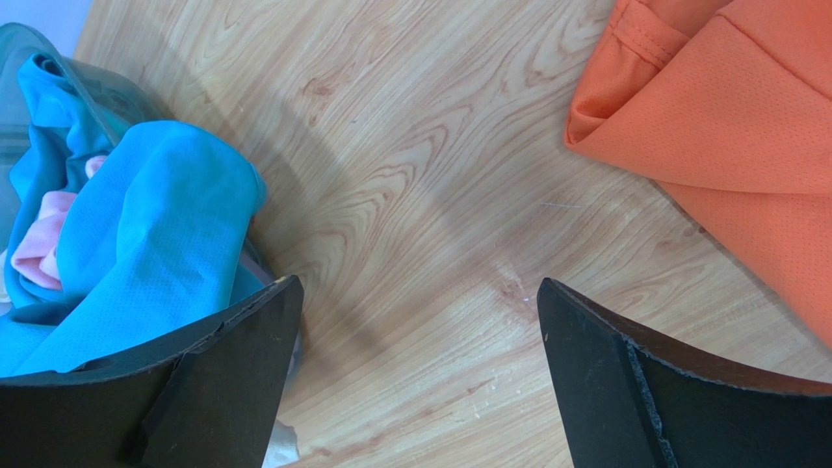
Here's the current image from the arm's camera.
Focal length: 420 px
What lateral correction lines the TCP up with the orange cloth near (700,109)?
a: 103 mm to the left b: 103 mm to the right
b
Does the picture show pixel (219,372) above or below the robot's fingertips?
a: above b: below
b
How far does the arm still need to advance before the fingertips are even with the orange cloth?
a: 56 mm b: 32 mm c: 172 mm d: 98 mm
a
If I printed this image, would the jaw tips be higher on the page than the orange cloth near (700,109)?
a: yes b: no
b
